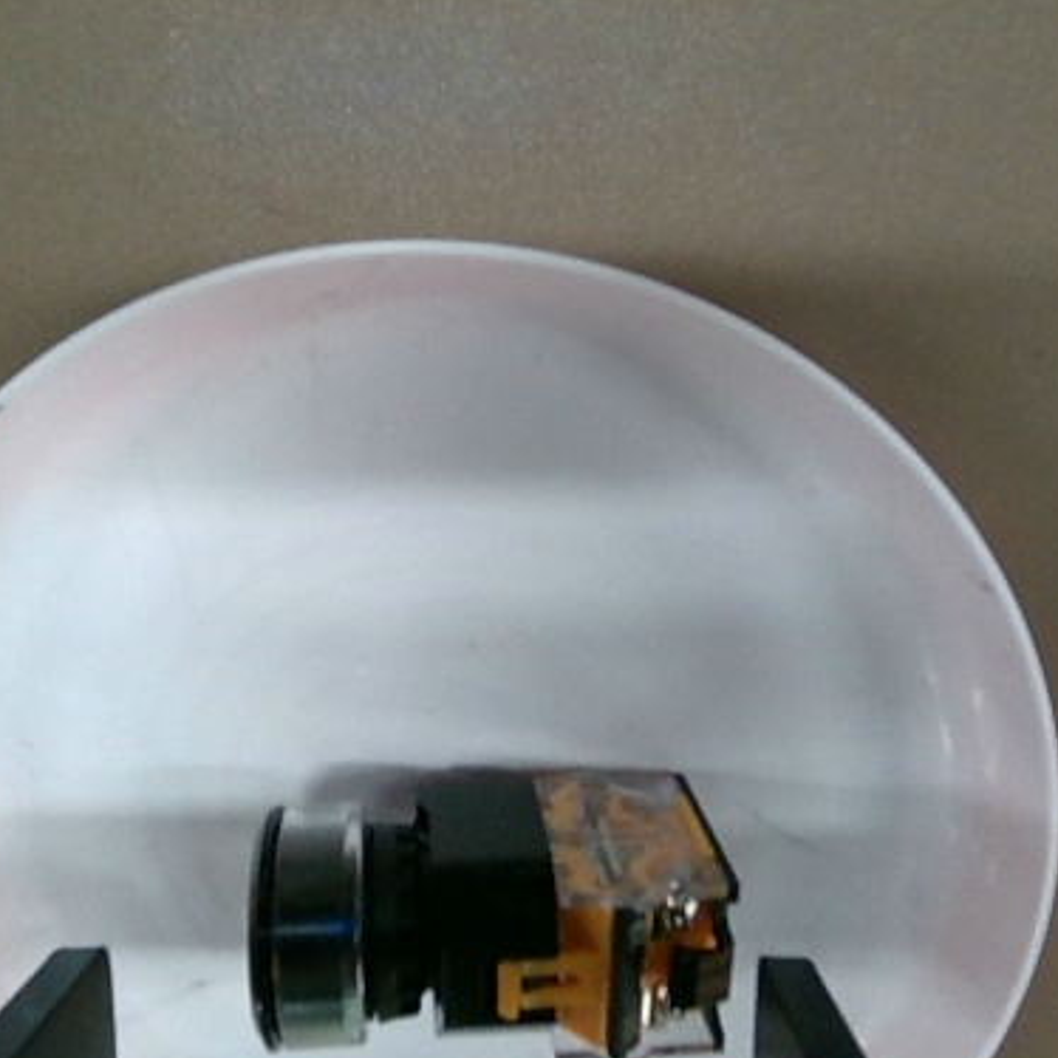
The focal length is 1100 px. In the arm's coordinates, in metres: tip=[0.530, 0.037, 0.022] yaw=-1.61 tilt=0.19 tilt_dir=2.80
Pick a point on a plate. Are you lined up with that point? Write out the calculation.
Plate: at (343, 521)
Going straight down, the gripper lands at: (444, 983)
Error right in the picture ≈ -0.017 m
Error up in the picture ≈ 0.065 m
Picture right, in the arm's axes = (cos(yaw), sin(yaw)) = (cos(-1.61), sin(-1.61)) = (-0.039, -0.999)
Picture up, in the arm's axes = (-sin(yaw), cos(yaw)) = (0.999, -0.039)
Move = error right × picture right + error up × picture up = -0.017 × (-0.039, -0.999) + 0.065 × (0.999, -0.039) = (0.066, 0.014) m
Goal = tip + move = (0.530, 0.037) + (0.066, 0.014) = (0.596, 0.051) m
Distance to move = √(0.066² + 0.014²) = 0.067 m
Lined up (within 0.02 m)? 0.067 ≥ 0.02, so no
